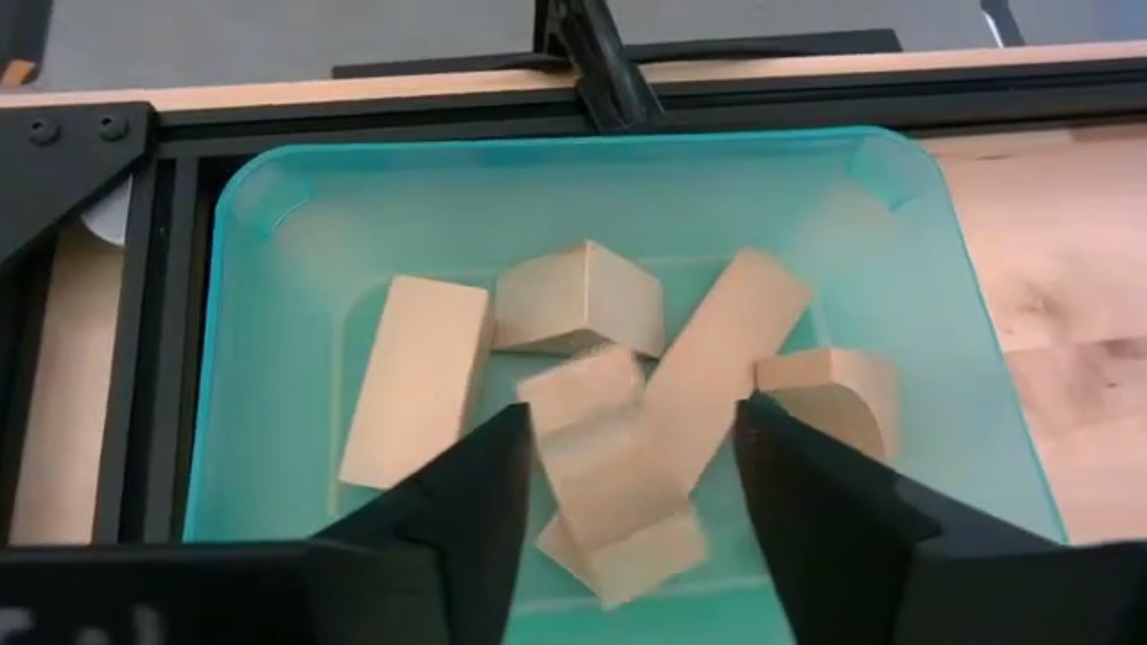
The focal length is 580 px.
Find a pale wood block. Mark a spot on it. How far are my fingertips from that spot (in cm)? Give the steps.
Where the fingertips would meet: pixel (633, 430), depth ≈ 11.0 cm
Pale wood block: pixel (432, 341), depth ≈ 16.9 cm
Forward = object depth − fingertip depth = 16.9 − 11.0 = 5.9 cm
Right of the fingertips ≈ -5.3 cm
Down from the fingertips ≈ -1.5 cm
Distance = √(forward² + right² + down²) = √(5.9² + (-5.3)² + (-1.5)²) = 8.1 cm
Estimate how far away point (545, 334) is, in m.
0.184
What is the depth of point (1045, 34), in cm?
144.6
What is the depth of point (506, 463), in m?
0.083
